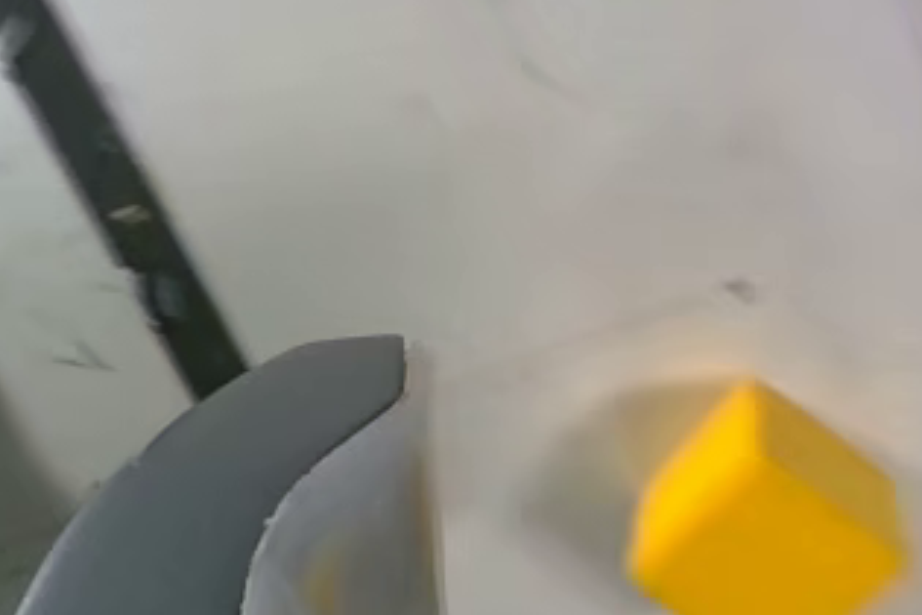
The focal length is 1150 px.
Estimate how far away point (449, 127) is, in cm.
24.9
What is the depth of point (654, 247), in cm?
24.9
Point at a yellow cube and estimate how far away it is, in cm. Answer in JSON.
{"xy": [768, 543], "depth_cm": 23.3}
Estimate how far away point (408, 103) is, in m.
0.249
